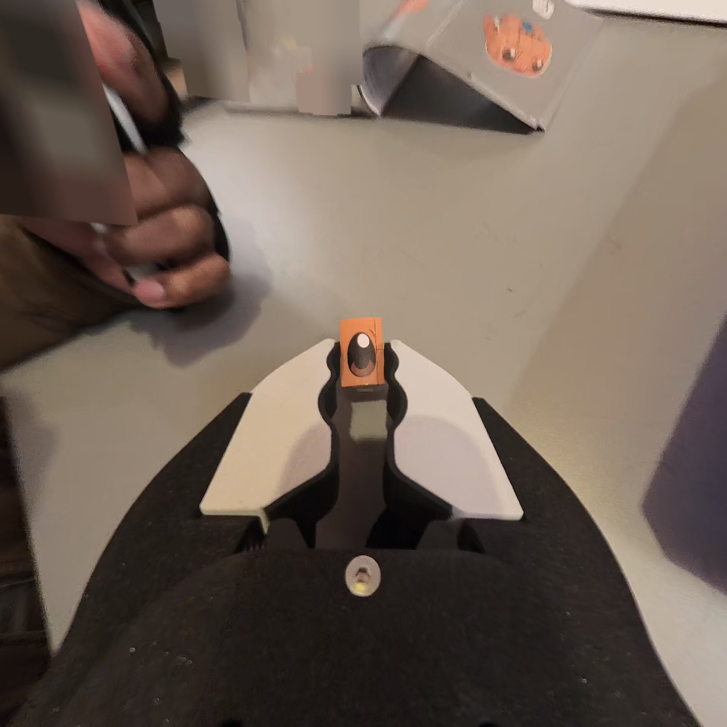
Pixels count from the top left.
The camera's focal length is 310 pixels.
Point (450, 102) is at a depth of 0.247m.
Measured from the camera, point (155, 317) is 0.238m away.
Point (279, 674) and point (450, 102) sit about 0.337m from each other.
From point (682, 105) to point (337, 267) it is 0.238m.
As far as I can tell, point (337, 267) is 0.210m from the camera.
Measured from the camera, the closer of point (510, 315) and point (279, 674) is point (279, 674).
The camera sees point (682, 105) at a depth of 0.191m.
